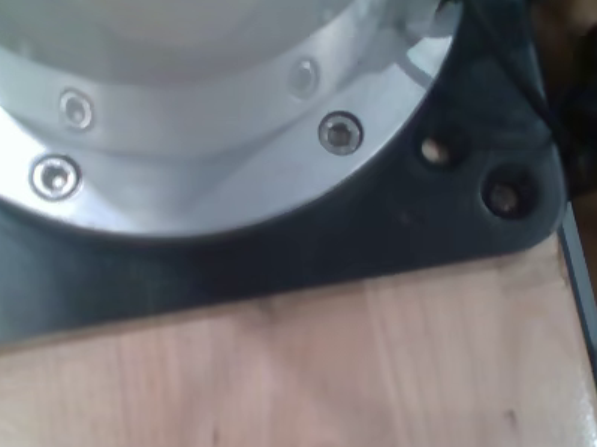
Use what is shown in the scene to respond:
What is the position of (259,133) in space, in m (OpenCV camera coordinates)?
(-0.007, -0.017, 0.172)

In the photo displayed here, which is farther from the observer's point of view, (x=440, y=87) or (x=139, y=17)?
(x=440, y=87)

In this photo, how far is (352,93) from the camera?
0.178m

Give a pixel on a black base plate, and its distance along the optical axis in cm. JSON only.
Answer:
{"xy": [204, 257], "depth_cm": 18.2}

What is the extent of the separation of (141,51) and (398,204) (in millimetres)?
70

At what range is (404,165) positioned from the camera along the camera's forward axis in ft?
0.620

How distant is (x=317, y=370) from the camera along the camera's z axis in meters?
0.183

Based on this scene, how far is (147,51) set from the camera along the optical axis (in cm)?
13.7

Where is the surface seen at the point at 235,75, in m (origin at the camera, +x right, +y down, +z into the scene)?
(-0.011, -0.025, 0.154)

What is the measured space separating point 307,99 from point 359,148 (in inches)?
0.55

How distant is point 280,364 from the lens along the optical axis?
7.18 inches

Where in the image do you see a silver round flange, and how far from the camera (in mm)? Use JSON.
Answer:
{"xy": [190, 202], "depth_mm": 171}

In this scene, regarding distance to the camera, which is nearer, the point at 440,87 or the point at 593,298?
the point at 440,87

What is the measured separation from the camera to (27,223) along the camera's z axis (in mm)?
180

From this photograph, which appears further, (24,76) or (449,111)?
(449,111)

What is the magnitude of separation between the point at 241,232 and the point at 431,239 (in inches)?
1.56

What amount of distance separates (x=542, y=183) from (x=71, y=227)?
0.096 m

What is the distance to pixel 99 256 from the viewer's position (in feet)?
0.590

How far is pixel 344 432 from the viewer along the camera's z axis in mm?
181
